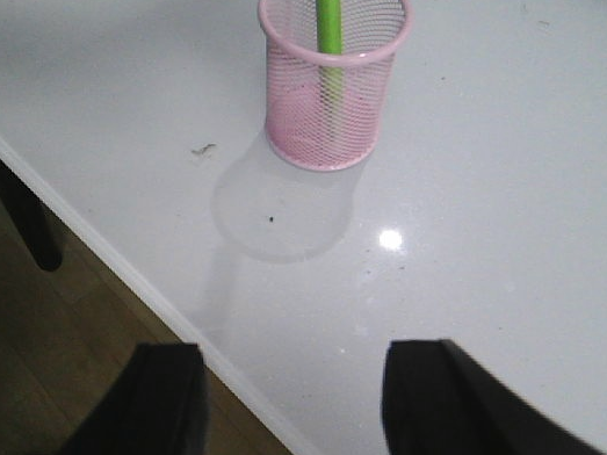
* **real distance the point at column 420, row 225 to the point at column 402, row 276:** 4 cm
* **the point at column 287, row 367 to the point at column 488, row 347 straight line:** 11 cm
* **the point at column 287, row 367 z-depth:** 32 cm
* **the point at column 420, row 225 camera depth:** 37 cm
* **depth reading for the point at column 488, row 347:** 33 cm
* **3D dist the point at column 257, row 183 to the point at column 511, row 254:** 17 cm
